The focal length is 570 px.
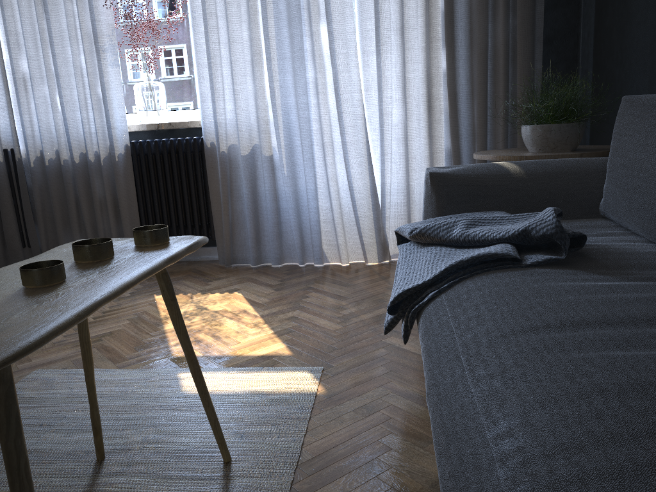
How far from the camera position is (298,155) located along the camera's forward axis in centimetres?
313

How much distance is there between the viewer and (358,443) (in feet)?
4.56

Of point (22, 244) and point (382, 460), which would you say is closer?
point (382, 460)

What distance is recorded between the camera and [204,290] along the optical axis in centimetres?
283

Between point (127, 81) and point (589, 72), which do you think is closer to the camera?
point (589, 72)

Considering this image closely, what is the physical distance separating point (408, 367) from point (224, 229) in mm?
1735

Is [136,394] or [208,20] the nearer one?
[136,394]

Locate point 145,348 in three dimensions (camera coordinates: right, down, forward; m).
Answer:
(-0.68, 0.34, 2.10)

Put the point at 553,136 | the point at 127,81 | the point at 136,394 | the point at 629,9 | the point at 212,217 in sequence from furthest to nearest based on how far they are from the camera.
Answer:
1. the point at 127,81
2. the point at 212,217
3. the point at 629,9
4. the point at 553,136
5. the point at 136,394

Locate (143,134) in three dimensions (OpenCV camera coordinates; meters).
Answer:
(-1.10, -0.72, 3.38)

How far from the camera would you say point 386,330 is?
4.94 feet

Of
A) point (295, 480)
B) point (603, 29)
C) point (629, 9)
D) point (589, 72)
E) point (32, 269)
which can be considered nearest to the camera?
point (32, 269)

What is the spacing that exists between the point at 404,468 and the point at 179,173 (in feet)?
8.08

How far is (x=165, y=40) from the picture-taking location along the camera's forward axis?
11.3ft

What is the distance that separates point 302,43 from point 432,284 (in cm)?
199

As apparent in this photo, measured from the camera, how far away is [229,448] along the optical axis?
1396 mm

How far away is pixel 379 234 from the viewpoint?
10.3ft

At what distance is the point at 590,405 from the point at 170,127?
303 cm

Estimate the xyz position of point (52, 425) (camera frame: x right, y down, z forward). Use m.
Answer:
(-0.76, 0.47, 1.57)

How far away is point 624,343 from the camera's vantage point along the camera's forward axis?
33.9 inches

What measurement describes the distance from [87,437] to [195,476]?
386 mm

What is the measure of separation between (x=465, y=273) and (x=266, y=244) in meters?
2.04

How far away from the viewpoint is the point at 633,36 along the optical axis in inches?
93.3
